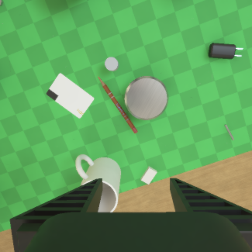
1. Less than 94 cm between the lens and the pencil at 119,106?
Yep
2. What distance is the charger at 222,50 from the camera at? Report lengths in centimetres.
42.3 cm
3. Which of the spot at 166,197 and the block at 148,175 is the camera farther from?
The spot at 166,197
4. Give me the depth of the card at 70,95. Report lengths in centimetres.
46.6 cm
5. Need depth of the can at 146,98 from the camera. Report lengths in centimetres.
42.9 cm
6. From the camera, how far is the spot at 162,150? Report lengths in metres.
0.487 m
